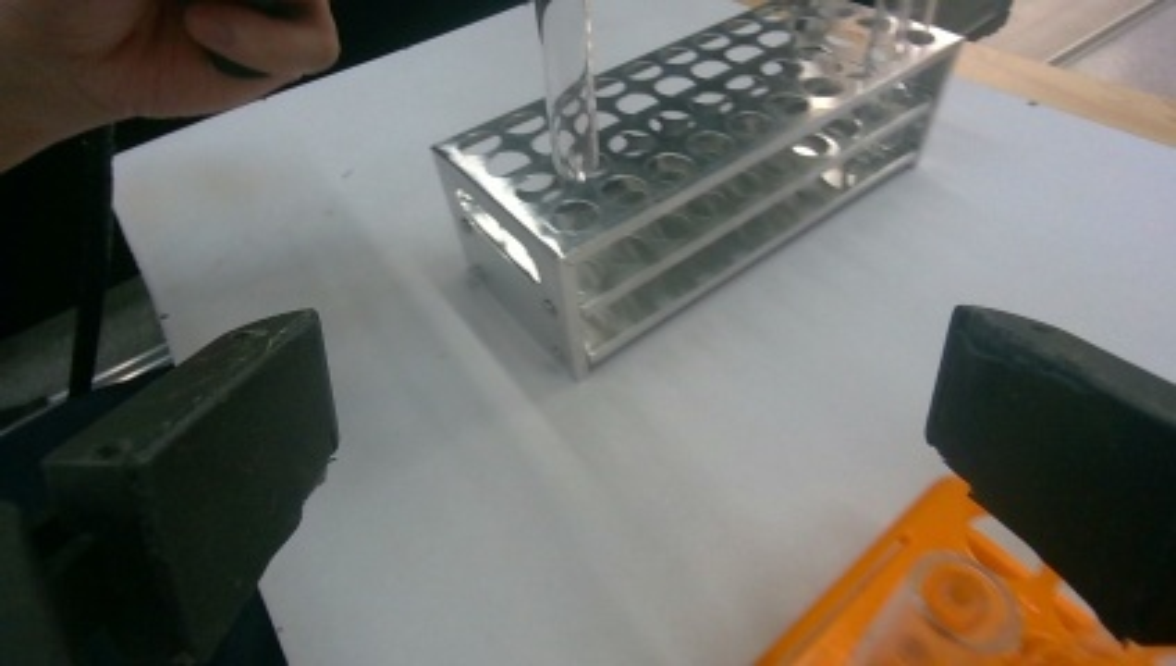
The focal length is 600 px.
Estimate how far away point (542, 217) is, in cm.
22.7
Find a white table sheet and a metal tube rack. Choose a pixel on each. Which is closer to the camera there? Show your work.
White table sheet: pixel (614, 520), depth ≈ 22.2 cm
Metal tube rack: pixel (766, 117), depth ≈ 25.9 cm
Comparison: 22.2 < 25.9
Answer: white table sheet
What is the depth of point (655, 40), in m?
0.48
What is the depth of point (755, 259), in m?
0.31
